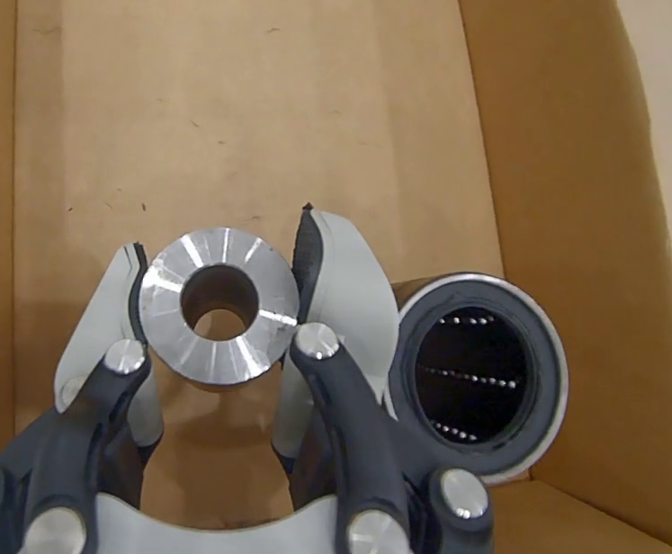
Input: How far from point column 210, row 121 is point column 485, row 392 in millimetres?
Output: 138 mm
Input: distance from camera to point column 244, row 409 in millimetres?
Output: 164 mm
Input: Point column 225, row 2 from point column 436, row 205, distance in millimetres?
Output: 128 mm
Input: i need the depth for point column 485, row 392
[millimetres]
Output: 132 mm
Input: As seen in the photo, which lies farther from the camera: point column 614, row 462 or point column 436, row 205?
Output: Point column 436, row 205
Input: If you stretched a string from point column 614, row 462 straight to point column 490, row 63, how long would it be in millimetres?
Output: 162 mm
